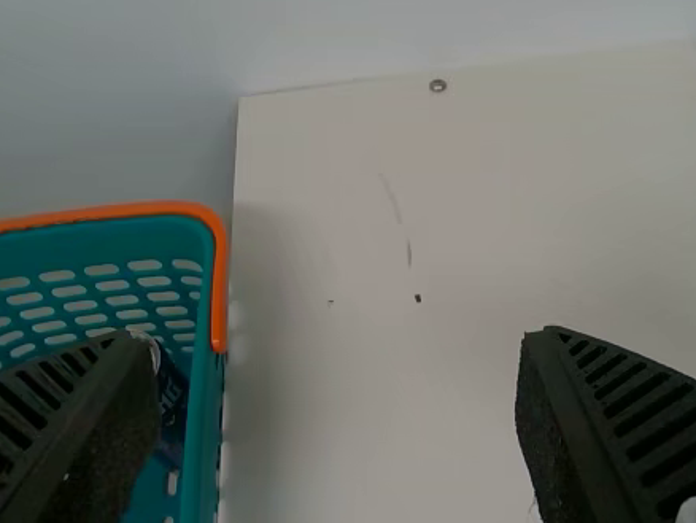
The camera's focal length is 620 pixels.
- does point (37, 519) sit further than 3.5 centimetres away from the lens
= yep
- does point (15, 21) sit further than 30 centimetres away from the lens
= yep
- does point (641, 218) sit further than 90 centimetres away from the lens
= nope
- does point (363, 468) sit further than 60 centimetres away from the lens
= nope
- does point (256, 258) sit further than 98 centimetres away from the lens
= nope
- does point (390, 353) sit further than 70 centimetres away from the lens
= nope
